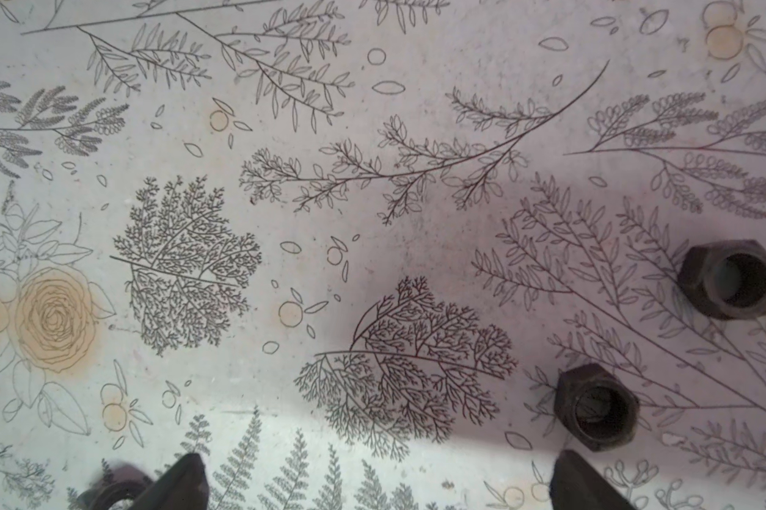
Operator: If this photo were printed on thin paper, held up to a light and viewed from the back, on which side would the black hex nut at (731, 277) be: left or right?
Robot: left
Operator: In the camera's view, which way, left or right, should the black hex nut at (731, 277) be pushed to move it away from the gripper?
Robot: right
